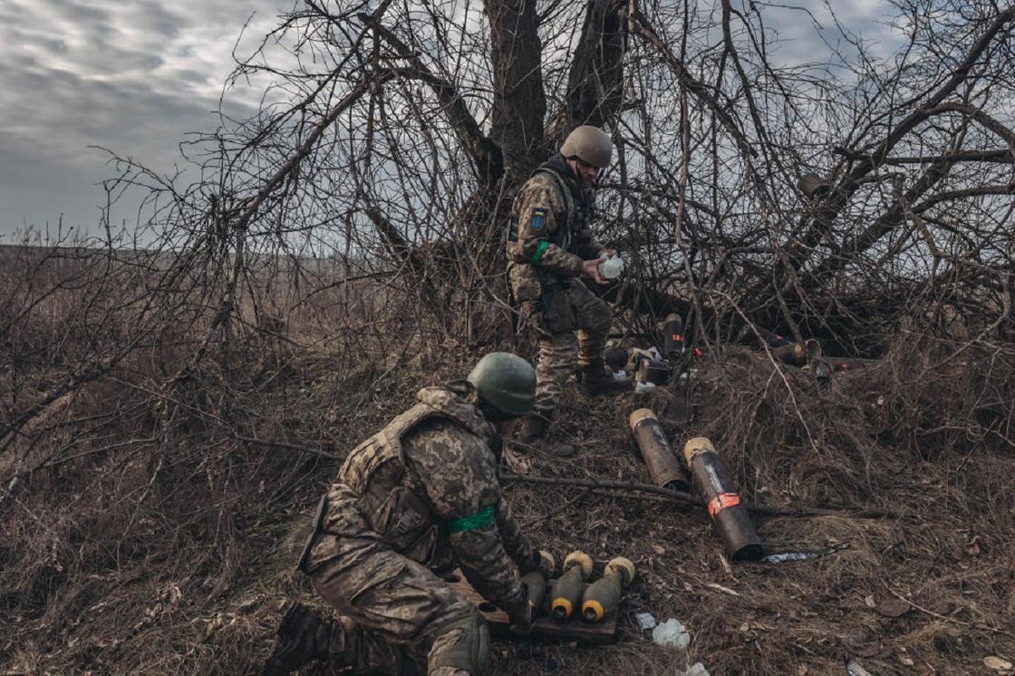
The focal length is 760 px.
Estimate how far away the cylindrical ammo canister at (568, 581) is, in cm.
362.3
